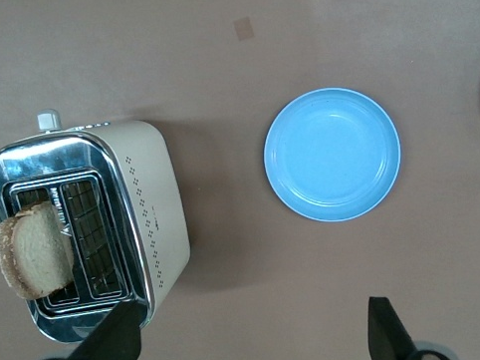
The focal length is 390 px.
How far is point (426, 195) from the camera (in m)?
0.596
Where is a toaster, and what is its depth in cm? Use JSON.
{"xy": [106, 176], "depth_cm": 41.8}
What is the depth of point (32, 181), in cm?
42.1
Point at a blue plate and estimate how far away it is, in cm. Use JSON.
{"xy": [332, 146], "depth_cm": 58.0}
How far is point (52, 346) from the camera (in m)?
0.664
